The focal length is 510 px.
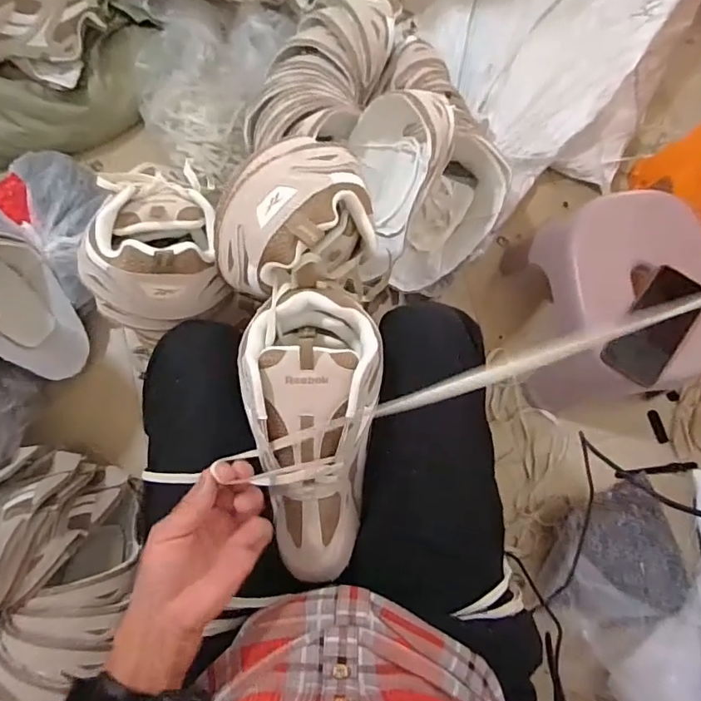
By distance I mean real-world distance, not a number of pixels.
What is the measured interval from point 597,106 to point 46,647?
1149 mm

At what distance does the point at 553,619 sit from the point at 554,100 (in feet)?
2.702

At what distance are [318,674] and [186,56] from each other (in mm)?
1044

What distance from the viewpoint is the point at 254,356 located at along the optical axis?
1.383 ft

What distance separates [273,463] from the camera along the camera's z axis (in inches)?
16.94

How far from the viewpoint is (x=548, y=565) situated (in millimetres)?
795

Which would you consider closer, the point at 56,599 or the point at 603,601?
the point at 56,599

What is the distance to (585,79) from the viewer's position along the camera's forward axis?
90.5 centimetres

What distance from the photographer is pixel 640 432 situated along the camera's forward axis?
2.996 feet

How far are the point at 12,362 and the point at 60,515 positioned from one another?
28.6 cm

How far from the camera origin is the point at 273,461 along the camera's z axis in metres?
0.431

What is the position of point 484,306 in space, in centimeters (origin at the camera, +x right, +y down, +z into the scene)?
(22.7, -7.1, 90.8)

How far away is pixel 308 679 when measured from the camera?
0.339m

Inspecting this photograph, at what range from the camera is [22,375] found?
0.803 m

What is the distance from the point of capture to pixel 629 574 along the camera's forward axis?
801mm

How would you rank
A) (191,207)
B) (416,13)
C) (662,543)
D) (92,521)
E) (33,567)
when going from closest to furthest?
(191,207), (33,567), (92,521), (662,543), (416,13)

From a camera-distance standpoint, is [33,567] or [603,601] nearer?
[33,567]

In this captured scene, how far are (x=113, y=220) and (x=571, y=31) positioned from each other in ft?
2.832

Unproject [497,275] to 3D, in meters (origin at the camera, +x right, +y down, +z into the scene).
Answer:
(0.254, -0.126, 0.928)

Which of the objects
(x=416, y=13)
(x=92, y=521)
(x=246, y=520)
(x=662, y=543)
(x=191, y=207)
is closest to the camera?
(x=246, y=520)

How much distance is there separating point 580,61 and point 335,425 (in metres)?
0.824

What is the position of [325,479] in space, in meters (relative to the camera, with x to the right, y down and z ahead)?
(-0.023, 0.114, 0.438)

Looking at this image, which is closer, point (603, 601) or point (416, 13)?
point (603, 601)
